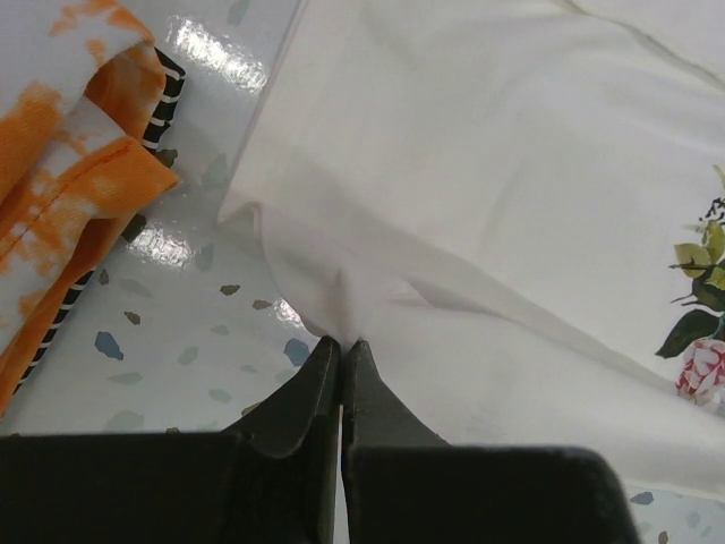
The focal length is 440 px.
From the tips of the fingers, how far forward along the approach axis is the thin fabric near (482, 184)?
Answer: Approximately 0.096 m.
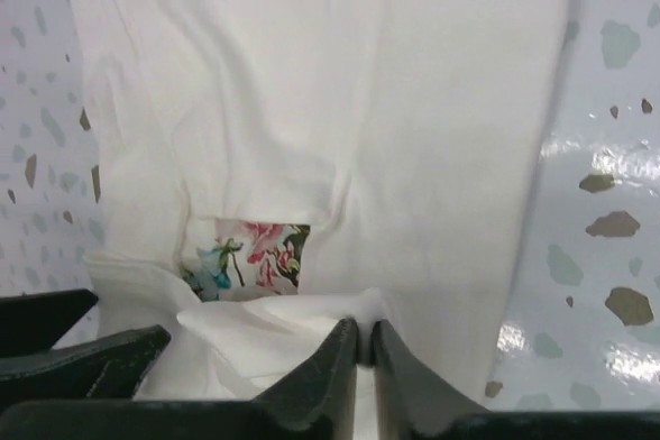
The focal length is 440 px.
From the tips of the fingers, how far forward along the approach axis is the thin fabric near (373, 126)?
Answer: Approximately 0.125 m.
